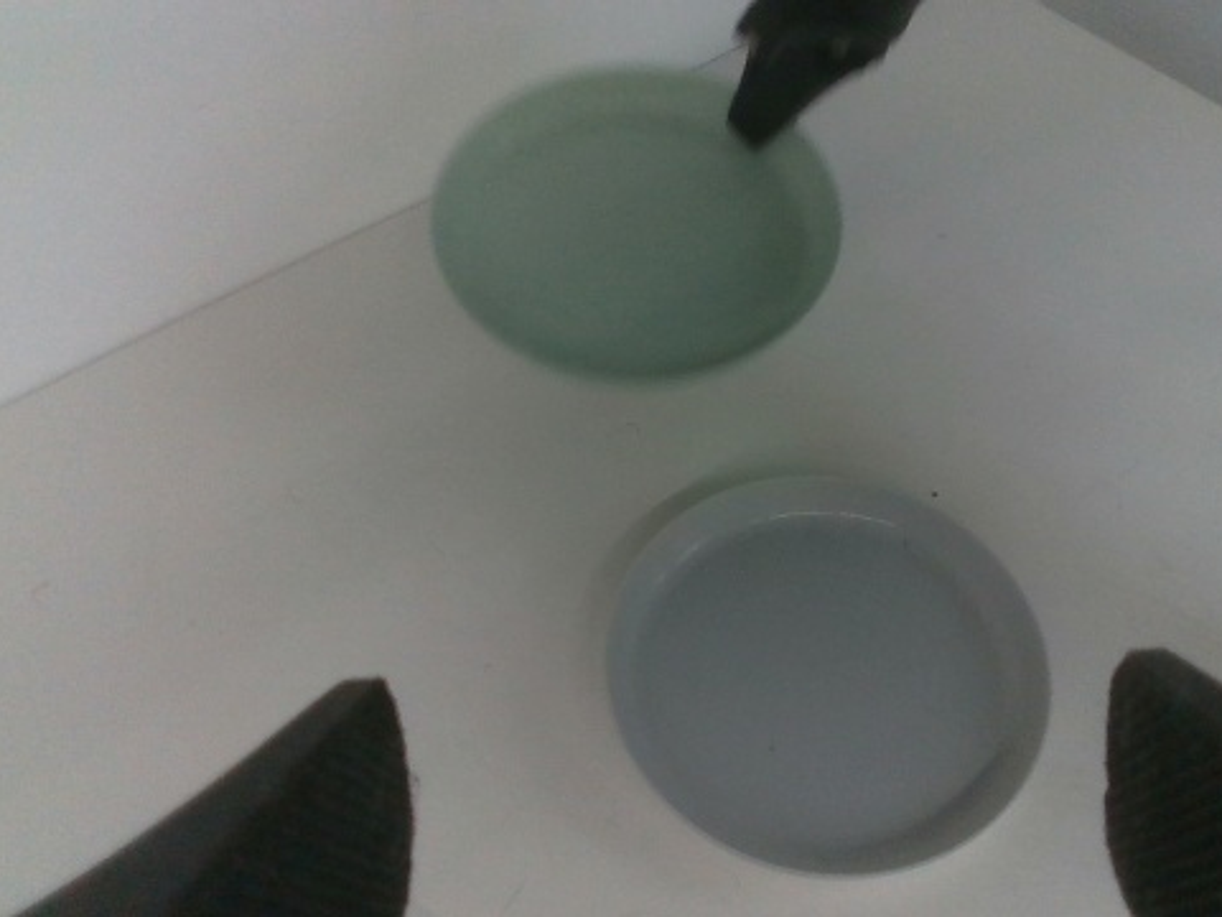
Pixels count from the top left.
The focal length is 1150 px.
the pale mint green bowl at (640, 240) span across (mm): 185
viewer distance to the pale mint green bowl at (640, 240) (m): 0.536
